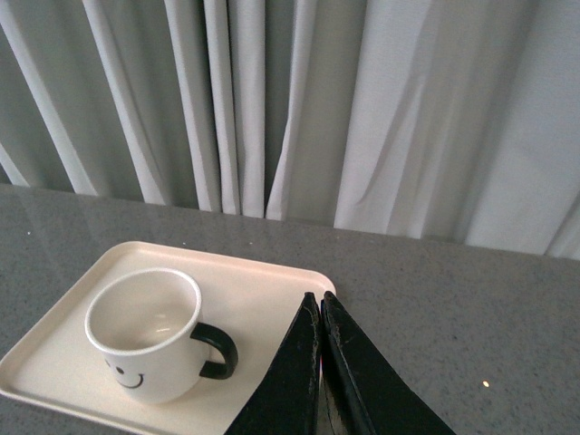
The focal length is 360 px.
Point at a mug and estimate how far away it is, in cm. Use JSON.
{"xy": [149, 334], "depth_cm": 35.7}
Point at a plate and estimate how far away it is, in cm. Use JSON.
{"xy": [53, 371], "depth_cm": 34.6}
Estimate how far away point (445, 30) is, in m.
0.339
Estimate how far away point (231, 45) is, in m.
0.419
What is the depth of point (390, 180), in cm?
45.9
